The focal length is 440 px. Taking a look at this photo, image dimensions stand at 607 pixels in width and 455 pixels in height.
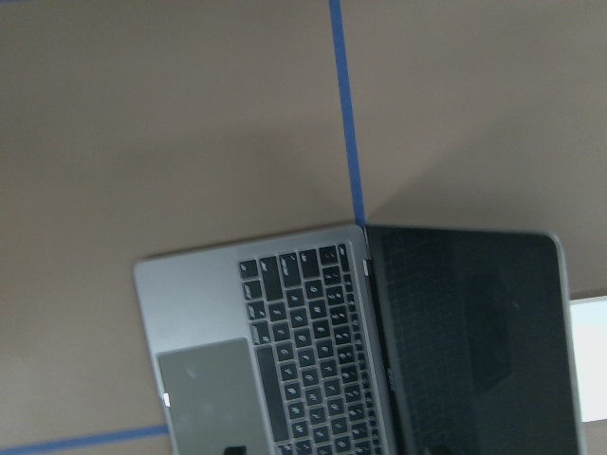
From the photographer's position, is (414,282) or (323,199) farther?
(323,199)

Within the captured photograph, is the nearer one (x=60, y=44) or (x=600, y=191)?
(x=60, y=44)

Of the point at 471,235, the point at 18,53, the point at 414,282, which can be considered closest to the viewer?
the point at 471,235

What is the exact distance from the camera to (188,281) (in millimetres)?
402

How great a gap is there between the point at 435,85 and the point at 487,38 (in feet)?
0.212

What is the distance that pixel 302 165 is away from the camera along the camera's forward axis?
1.331 ft

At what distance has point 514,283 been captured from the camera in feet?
0.795

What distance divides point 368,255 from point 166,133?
0.706ft

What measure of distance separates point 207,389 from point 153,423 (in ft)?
0.208

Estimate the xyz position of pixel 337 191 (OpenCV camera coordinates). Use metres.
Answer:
(0.031, -0.035, 0.409)

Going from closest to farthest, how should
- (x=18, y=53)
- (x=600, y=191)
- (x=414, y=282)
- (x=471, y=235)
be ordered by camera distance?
1. (x=471, y=235)
2. (x=414, y=282)
3. (x=18, y=53)
4. (x=600, y=191)

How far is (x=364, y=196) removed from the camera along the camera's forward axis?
1.348 ft

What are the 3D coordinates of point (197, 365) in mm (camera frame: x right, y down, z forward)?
(-98, 126, 408)

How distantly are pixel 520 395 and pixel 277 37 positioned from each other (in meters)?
0.339

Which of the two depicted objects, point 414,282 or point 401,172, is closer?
point 414,282

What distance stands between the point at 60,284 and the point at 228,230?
161 mm

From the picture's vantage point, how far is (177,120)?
0.397m

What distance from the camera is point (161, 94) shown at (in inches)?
15.51

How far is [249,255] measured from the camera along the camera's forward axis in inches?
15.88

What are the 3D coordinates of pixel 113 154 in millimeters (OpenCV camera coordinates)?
(-171, -67, 396)

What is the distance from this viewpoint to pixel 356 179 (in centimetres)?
40.9

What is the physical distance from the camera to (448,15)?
40.3 centimetres

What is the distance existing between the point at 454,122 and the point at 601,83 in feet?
0.484
